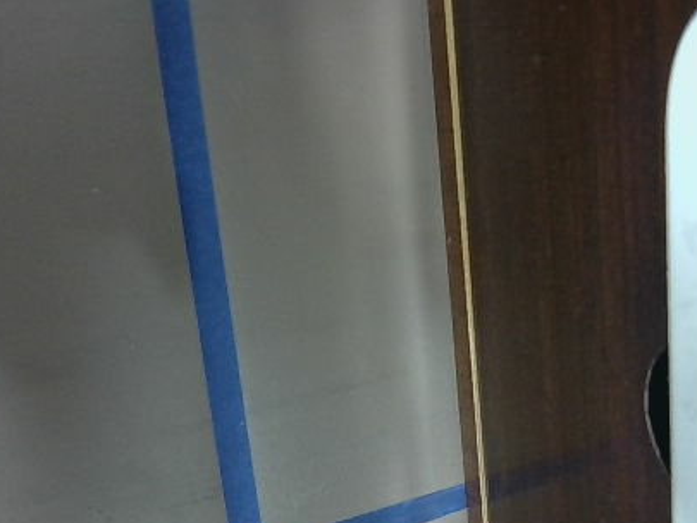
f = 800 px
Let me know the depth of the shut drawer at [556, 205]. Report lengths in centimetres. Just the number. 20.2
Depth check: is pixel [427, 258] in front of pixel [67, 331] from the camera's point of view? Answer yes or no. No.
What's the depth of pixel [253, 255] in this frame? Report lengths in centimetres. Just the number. 24.0
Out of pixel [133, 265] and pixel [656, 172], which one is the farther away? pixel [133, 265]
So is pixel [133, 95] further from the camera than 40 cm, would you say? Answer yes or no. No.
